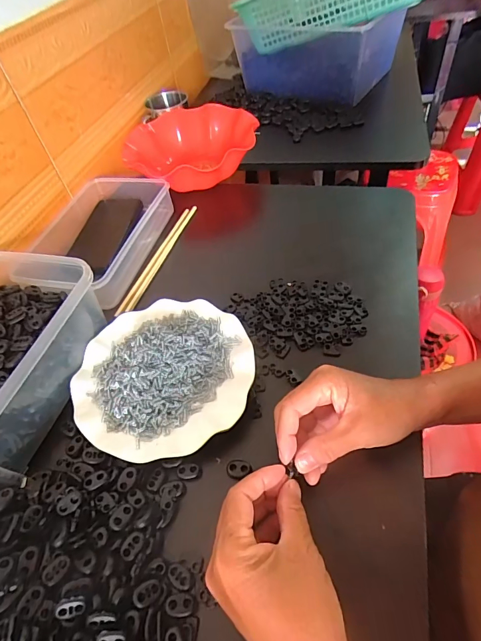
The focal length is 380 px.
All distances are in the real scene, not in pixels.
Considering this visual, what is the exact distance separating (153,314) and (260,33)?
646mm

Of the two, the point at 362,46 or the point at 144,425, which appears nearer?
the point at 144,425

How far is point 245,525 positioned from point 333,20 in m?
0.79

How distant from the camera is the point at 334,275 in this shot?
461mm

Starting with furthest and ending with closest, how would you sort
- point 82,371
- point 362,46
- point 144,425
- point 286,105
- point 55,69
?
point 286,105
point 362,46
point 55,69
point 82,371
point 144,425

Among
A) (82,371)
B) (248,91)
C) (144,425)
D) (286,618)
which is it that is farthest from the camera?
(248,91)

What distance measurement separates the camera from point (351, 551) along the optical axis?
40.1 centimetres

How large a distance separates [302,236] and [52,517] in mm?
467

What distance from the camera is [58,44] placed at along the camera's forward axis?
1.775ft

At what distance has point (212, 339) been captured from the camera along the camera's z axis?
16.04 inches

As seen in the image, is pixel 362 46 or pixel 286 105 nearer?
pixel 362 46

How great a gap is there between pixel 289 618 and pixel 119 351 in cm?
28.5

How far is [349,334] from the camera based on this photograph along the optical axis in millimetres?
406

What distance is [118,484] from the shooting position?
0.33 metres

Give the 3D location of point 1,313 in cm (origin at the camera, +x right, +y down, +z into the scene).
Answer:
(-26.1, -0.8, 41.3)

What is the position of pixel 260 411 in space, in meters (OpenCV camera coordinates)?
(0.019, 0.089, 0.369)

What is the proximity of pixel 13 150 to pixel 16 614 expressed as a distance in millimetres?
495

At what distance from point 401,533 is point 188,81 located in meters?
1.05

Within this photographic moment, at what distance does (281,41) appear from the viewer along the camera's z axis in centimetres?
73.1

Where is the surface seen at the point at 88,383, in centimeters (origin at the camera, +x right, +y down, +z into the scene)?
(-15.8, 6.6, 39.4)

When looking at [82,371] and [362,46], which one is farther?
[362,46]

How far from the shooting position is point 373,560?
1.287 ft

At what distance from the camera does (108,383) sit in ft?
1.26
